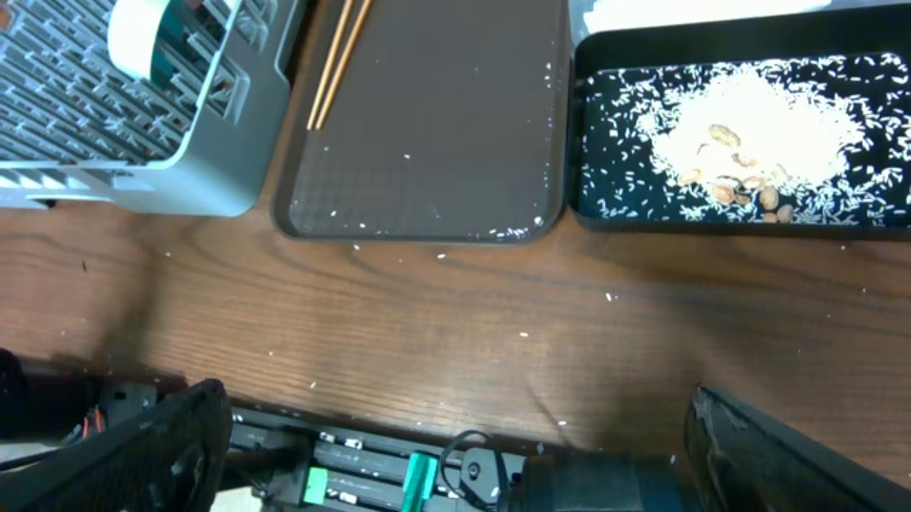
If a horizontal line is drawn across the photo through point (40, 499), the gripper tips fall above it.
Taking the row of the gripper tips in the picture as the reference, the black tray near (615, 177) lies above it.
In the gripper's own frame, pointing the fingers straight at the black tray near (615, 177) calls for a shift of 0.140 metres to the right and 0.034 metres down.
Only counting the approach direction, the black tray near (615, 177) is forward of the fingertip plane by 0.319 metres.
